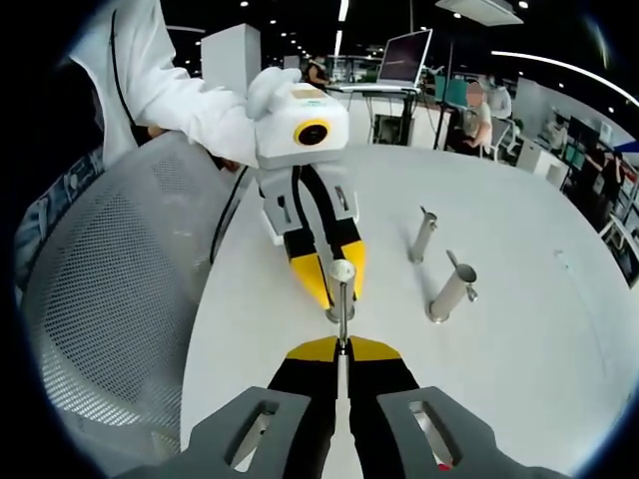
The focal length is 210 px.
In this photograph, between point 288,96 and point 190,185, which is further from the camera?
point 190,185

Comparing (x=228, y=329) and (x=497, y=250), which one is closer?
(x=228, y=329)

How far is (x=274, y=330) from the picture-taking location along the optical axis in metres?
0.173

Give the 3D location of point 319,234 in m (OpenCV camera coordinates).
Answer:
(-0.016, -0.013, 0.266)

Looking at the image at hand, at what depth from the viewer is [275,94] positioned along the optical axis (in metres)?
0.123

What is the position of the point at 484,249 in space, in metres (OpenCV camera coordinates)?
(0.216, 0.008, 0.245)

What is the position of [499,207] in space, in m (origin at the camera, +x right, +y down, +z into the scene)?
(0.345, -0.077, 0.332)

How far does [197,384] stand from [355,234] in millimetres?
195

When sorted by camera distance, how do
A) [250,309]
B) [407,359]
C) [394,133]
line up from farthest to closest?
[394,133] > [250,309] > [407,359]

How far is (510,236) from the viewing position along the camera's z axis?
0.267 m

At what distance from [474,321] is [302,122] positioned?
0.775 ft

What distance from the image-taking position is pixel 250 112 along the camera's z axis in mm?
134

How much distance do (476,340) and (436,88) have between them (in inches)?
78.38

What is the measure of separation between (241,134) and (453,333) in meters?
0.298

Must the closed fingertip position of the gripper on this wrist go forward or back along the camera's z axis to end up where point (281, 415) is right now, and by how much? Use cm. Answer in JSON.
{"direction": "back", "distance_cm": 8.1}

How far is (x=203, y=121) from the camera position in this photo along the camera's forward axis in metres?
0.188

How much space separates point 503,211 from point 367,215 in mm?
299

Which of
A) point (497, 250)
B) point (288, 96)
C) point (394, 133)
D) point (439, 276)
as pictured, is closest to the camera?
point (288, 96)

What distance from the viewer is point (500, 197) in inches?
14.39

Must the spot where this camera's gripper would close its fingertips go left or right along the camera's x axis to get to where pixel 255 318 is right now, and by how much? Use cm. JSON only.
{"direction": "left", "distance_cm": 7.5}

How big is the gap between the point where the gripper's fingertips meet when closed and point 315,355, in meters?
0.043

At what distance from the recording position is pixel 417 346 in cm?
16.0

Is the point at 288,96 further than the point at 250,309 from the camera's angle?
No

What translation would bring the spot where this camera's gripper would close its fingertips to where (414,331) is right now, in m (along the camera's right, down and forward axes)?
(0.071, 0.017, 0.046)

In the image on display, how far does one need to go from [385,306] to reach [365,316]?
0.073 feet

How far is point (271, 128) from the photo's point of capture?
0.427 feet

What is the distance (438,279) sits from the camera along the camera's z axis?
21.2 centimetres
